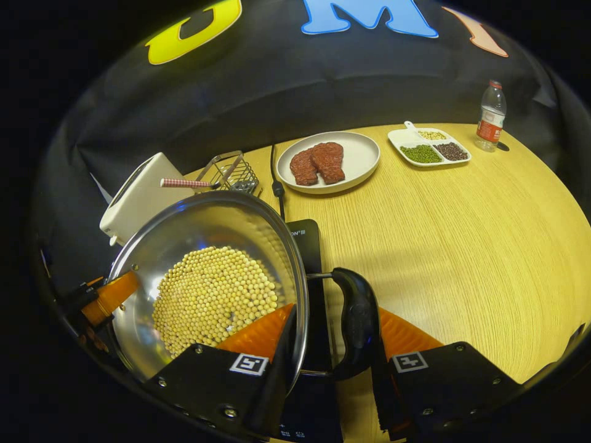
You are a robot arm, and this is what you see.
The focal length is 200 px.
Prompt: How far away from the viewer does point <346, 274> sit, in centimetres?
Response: Approximately 12.6 centimetres.

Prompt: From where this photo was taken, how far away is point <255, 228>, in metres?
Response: Approximately 0.186 metres.

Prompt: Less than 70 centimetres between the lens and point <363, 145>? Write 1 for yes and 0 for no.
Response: 1

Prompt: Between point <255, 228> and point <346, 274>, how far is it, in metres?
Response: Approximately 0.100 metres.

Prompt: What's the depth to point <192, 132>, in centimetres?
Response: Approximately 45.2 centimetres.

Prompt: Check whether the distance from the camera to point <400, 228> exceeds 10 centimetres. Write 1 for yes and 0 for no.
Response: 1

